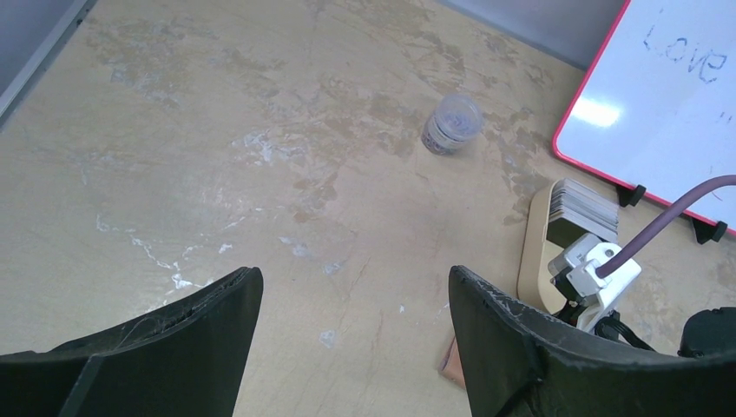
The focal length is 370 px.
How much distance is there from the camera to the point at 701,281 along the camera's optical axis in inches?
21.90

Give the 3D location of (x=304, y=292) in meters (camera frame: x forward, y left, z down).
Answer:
(0.371, 0.069, 0.080)

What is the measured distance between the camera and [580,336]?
7.9cm

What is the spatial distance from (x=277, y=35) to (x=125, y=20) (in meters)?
0.164

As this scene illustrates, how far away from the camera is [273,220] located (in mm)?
385

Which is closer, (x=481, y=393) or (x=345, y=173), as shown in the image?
(x=481, y=393)

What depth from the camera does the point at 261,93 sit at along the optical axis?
430mm

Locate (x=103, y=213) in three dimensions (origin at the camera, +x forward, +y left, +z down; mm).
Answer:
(339, 248, 1)

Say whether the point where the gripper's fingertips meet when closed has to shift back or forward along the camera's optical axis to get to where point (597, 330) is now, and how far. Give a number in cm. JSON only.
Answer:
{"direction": "forward", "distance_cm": 13.8}

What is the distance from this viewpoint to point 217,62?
16.76 inches

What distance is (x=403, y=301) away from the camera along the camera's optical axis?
1.312ft

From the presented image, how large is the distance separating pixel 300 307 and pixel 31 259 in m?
0.229

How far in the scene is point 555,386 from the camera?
64 millimetres

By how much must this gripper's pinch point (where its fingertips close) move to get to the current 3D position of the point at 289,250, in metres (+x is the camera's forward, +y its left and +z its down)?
(0.232, 0.078, 0.014)

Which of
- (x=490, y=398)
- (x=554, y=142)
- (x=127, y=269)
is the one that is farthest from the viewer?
(x=554, y=142)

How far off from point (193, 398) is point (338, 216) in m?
0.320

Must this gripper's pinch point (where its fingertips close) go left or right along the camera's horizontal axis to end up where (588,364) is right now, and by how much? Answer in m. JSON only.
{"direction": "right", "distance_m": 0.040}

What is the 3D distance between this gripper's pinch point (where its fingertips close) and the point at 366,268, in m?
0.253

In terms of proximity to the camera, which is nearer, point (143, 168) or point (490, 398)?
point (490, 398)

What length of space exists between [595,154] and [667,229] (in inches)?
7.05

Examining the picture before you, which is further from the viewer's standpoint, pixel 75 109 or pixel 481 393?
pixel 75 109

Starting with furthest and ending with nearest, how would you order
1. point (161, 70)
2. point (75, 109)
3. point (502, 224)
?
point (502, 224) > point (161, 70) > point (75, 109)

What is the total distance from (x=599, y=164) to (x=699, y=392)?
57.5 cm

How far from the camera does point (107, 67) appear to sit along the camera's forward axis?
1.261ft

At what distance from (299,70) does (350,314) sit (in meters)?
0.295

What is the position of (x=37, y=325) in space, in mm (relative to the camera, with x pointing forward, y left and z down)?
(297, 271, 91)

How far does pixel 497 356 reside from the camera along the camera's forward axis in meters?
0.092
